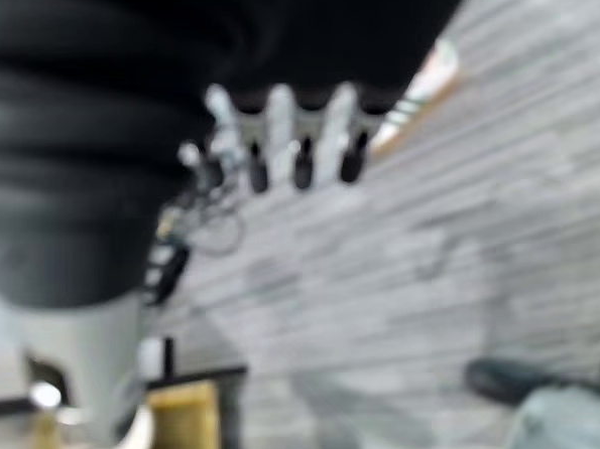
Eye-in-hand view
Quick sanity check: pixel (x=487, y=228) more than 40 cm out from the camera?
Yes
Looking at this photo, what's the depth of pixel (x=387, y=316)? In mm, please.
The distance between the lens and pixel (x=387, y=316) is 691 mm.
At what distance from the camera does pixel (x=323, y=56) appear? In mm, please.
Pixel (x=323, y=56) has a depth from the camera of 80 mm.
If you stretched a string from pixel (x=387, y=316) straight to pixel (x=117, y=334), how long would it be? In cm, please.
The distance separating pixel (x=387, y=316) and pixel (x=117, y=334) is roughly 65.9 cm.
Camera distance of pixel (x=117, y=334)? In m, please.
Pixel (x=117, y=334) sits 0.105 m from the camera.
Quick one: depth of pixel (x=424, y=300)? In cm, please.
The depth of pixel (x=424, y=300) is 66.3 cm.
